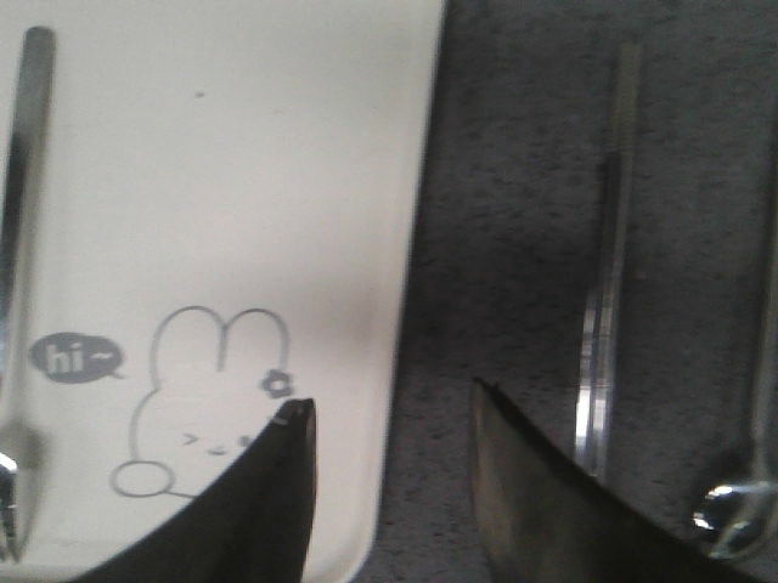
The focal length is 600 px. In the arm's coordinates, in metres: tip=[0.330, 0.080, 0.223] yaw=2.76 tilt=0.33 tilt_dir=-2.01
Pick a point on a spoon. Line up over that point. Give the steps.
Spoon: pixel (736, 513)
Going straight down, the gripper lands at: (392, 355)
Gap right in the image ≈ 0.135 m
Gap up in the image ≈ -0.069 m
Image right, in the arm's axes = (cos(yaw), sin(yaw)) = (cos(2.76), sin(2.76)) = (-0.928, 0.372)
Image up, in the arm's axes = (-sin(yaw), cos(yaw)) = (-0.372, -0.928)
Move = gap right × image right + gap up × image up = 0.135 × (-0.928, 0.372) + (-0.069) × (-0.372, -0.928) = (-0.100, 0.114) m
New position = tip + move = (0.330, 0.080) + (-0.100, 0.114) = (0.230, 0.194) m
Distance to move = √((-0.100)² + 0.114²) = 0.152 m
Lined up before the move (within 0.02 m)? 0.152 ≥ 0.02, so no
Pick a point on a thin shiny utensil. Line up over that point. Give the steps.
Thin shiny utensil: pixel (33, 90)
Going straight down, the gripper lands at: (392, 355)
Gap right in the image ≈ -0.122 m
Gap up in the image ≈ 0.097 m
Image right, in the arm's axes = (cos(yaw), sin(yaw)) = (cos(2.76), sin(2.76)) = (-0.928, 0.372)
Image up, in the arm's axes = (-sin(yaw), cos(yaw)) = (-0.372, -0.928)
Move = gap right × image right + gap up × image up = -0.122 × (-0.928, 0.372) + 0.097 × (-0.372, -0.928) = (0.077, -0.135) m
New position = tip + move = (0.330, 0.080) + (0.077, -0.135) = (0.407, -0.055) m
Distance to move = √(0.077² + (-0.135)²) = 0.155 m
Lined up before the move (within 0.02 m)? 0.155 ≥ 0.02, so no
